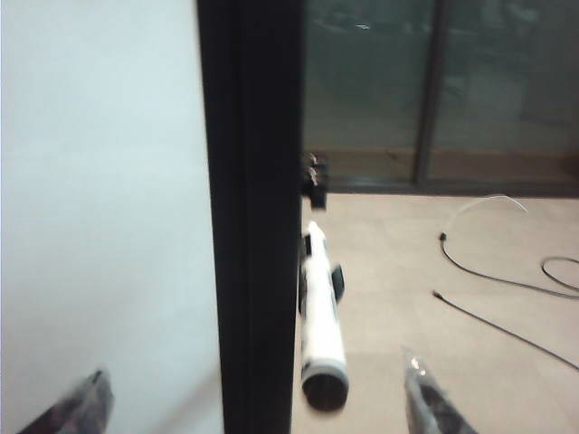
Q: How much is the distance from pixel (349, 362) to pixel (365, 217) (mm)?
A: 984 millimetres
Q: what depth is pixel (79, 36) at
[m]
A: 0.137 metres
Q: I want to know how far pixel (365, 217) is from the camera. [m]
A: 2.107 metres
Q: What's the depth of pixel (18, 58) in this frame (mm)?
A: 140 millimetres
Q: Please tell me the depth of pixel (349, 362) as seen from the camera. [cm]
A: 124.6 centimetres
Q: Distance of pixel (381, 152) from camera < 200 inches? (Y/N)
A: Y
